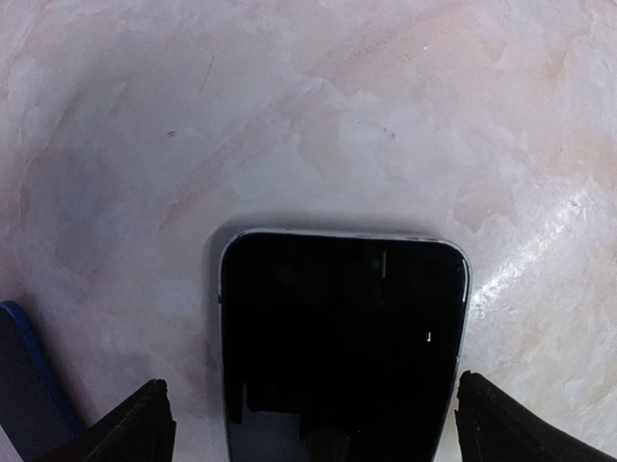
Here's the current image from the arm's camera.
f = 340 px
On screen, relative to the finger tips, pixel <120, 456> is lower.
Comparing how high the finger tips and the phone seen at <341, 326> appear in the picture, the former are lower.
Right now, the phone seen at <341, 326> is 25 millimetres from the gripper tips.
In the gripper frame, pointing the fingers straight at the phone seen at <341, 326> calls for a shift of 8 millimetres to the right and 22 millimetres up.
